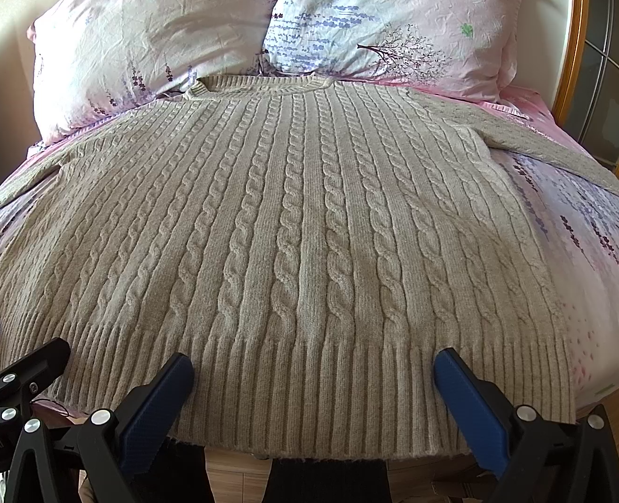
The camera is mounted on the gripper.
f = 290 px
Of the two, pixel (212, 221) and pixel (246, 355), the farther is pixel (212, 221).
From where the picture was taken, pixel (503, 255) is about fifteen centimetres away.
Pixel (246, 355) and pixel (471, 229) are fifteen centimetres apart.
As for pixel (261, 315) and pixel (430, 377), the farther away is pixel (261, 315).
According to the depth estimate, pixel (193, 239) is sixteen centimetres from the camera.
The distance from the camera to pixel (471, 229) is sixteen centimetres.
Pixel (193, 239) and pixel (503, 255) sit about eighteen centimetres from each other.
